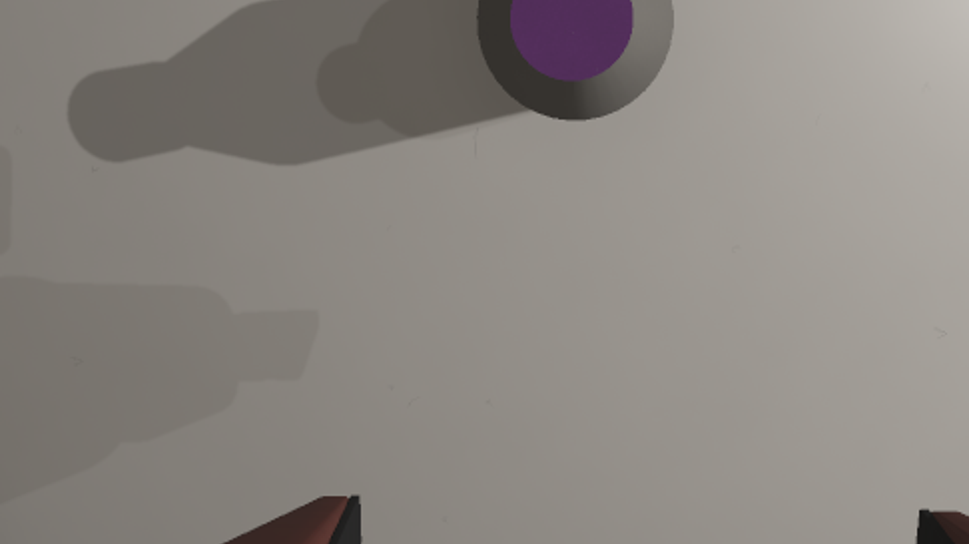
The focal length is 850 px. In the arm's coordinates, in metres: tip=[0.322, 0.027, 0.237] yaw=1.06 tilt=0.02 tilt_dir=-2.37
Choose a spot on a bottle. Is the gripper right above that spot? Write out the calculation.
Bottle: at (575, 20)
Going straight down, the gripper lands at: (603, 183)
Gap right in the image ≈ -0.012 m
Gap up in the image ≈ 0.066 m
Image right, in the arm's axes = (cos(yaw), sin(yaw)) = (cos(1.06), sin(1.06)) = (0.489, 0.872)
Image up, in the arm's axes = (-sin(yaw), cos(yaw)) = (-0.872, 0.489)
Move = gap right × image right + gap up × image up = -0.012 × (0.489, 0.872) + 0.066 × (-0.872, 0.489) = (-0.063, 0.022) m
Target = tip + move = (0.322, 0.027) + (-0.063, 0.022) = (0.259, 0.049) m
Distance to move = √((-0.063)² + 0.022²) = 0.067 m
Lined up (within 0.02 m)? 0.067 ≥ 0.02, so no
